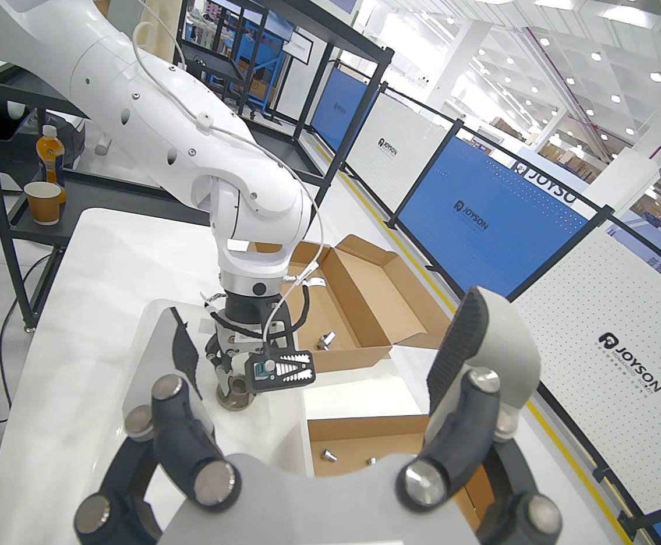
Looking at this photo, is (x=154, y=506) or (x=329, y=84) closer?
(x=154, y=506)

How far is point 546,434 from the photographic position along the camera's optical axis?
1.52 metres

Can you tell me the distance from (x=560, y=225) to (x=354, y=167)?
81.93 inches

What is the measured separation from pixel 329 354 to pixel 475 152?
217.4 cm

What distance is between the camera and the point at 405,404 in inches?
19.96

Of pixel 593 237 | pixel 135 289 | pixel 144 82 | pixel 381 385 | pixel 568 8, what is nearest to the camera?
pixel 144 82

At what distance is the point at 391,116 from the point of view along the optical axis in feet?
9.04

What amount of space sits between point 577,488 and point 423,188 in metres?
2.17

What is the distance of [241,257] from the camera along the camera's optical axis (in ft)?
0.98

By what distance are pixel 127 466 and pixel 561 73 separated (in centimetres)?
596.5

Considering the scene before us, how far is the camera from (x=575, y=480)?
1334 millimetres

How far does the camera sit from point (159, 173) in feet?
0.85

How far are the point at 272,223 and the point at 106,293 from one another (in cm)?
30.6

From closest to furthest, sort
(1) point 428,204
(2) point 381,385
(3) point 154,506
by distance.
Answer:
1. (3) point 154,506
2. (2) point 381,385
3. (1) point 428,204

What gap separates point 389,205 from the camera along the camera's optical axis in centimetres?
268.5

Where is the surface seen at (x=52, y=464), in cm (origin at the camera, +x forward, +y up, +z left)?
(25.1, -18.9, 27.4)

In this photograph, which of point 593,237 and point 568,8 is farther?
point 568,8

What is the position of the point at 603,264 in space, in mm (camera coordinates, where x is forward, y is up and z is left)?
(1471, 44, -1542)

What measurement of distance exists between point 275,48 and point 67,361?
10.994 feet

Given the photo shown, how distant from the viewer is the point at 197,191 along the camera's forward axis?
0.27 m

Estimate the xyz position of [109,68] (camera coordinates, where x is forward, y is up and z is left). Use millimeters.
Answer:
(218, 170, 185)

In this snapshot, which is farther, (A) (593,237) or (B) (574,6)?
(B) (574,6)

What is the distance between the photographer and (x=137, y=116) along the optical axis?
22.9 centimetres
